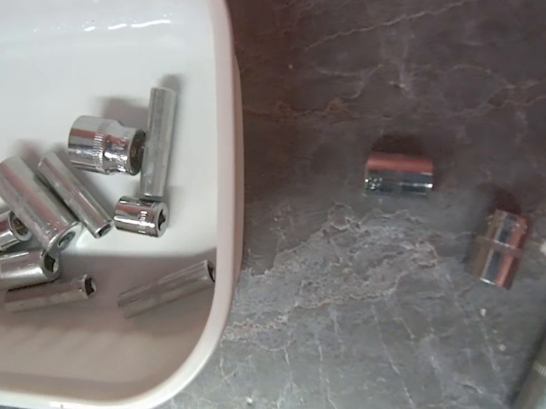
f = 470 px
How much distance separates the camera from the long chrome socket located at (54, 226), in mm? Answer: 216 millimetres, roughly.
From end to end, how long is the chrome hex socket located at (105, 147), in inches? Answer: Around 1.3 inches, longest side.
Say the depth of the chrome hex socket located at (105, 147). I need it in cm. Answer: Maybe 20.4 centimetres.
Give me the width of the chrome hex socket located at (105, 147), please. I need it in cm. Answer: About 2.3 centimetres, judging by the image.
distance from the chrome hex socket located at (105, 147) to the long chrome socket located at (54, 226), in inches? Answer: Roughly 1.7 inches.
